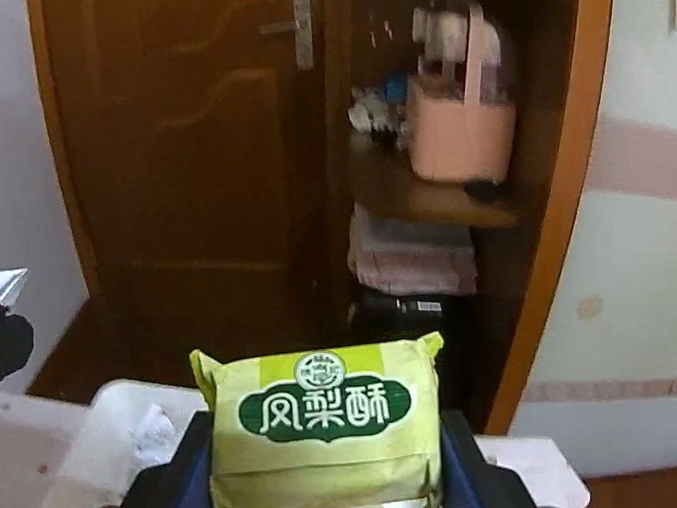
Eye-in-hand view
### Let's figure out how wide the green packet is. Give it in cm. A rough figure will do. Reply in plain English.
The span of the green packet from edge to edge is 5 cm.

### Can you tell how far the green packet is from the camera, in cm? A rough figure will do. Reply in plain English.
The range from the camera to the green packet is 11 cm.

